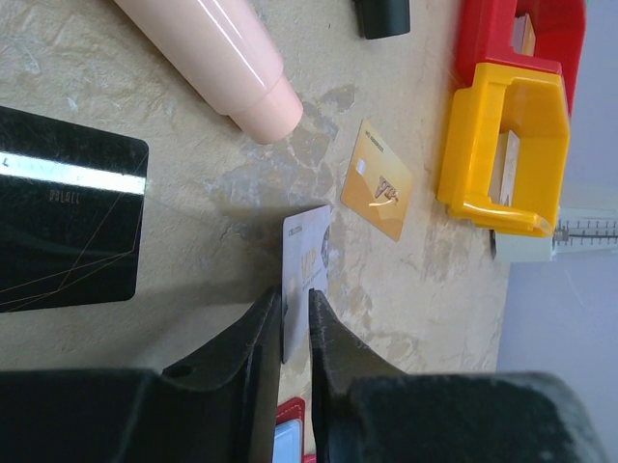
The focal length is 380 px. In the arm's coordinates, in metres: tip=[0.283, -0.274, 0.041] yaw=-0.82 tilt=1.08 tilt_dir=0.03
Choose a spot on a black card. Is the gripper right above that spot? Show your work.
Black card: pixel (71, 178)
Spot straight below the gripper: (286, 294)
Error right in the picture ≈ -0.067 m
Error up in the picture ≈ 0.044 m
Picture right, in the arm's axes = (cos(yaw), sin(yaw)) = (cos(-0.82), sin(-0.82)) = (0.682, -0.731)
Picture up, in the arm's axes = (-sin(yaw), cos(yaw)) = (0.731, 0.682)
Move = error right × picture right + error up × picture up = -0.067 × (0.682, -0.731) + 0.044 × (0.731, 0.682) = (-0.014, 0.079) m
Target = tip + move = (0.283, -0.274) + (-0.014, 0.079) = (0.269, -0.195) m
Length of the move = √((-0.014)² + 0.079²) = 0.080 m
Lined up (within 0.02 m)? 0.080 ≥ 0.02, so no
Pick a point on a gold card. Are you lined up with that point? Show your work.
Gold card: pixel (379, 182)
Spot straight below the gripper: (286, 294)
Error right in the picture ≈ 0.114 m
Error up in the picture ≈ 0.047 m
Picture right, in the arm's axes = (cos(yaw), sin(yaw)) = (cos(-0.82), sin(-0.82)) = (0.682, -0.731)
Picture up, in the arm's axes = (-sin(yaw), cos(yaw)) = (0.731, 0.682)
Move = error right × picture right + error up × picture up = 0.114 × (0.682, -0.731) + 0.047 × (0.731, 0.682) = (0.112, -0.051) m
Target = tip + move = (0.283, -0.274) + (0.112, -0.051) = (0.395, -0.325) m
Length of the move = √(0.112² + (-0.051)²) = 0.123 m
Lined up (within 0.02 m)? 0.123 ≥ 0.02, so no
